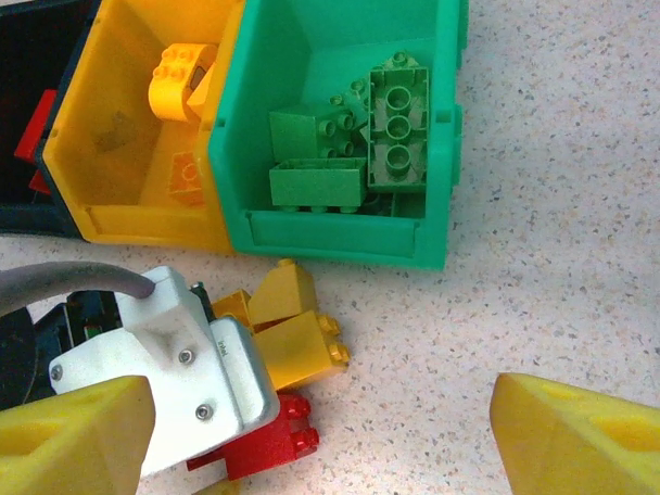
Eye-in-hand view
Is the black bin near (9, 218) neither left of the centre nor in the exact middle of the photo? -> no
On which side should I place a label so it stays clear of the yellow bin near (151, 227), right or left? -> right
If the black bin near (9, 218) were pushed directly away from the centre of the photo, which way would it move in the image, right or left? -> left
